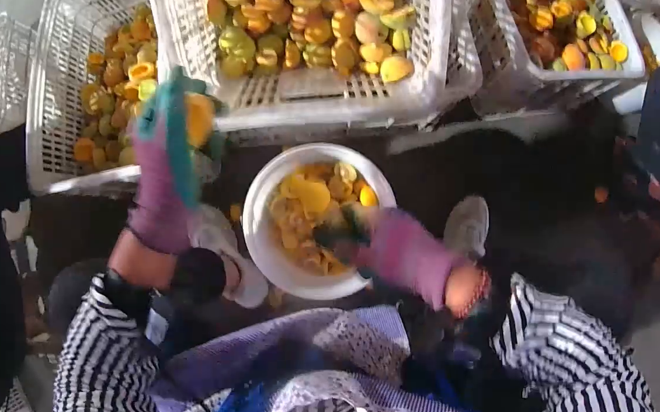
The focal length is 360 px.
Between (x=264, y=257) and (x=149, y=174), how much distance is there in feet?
1.152

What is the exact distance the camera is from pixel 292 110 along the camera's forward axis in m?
0.470

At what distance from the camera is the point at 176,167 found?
0.912ft

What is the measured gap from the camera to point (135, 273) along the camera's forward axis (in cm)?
28.1

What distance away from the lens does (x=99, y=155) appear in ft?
2.248

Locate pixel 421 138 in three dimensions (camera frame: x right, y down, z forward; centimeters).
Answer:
(21.6, -16.0, 82.3)

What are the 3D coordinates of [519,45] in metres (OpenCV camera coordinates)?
(0.333, -0.279, 0.517)

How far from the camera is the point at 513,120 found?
0.803 meters

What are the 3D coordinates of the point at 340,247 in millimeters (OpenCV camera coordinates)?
(10, 39, 335)

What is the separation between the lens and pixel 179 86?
266 mm

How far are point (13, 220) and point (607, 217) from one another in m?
1.775

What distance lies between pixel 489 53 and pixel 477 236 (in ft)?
1.267

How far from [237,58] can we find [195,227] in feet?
1.296

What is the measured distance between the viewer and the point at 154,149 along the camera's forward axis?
0.888 feet

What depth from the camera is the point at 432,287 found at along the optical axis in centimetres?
30.2

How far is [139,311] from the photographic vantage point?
0.282 meters
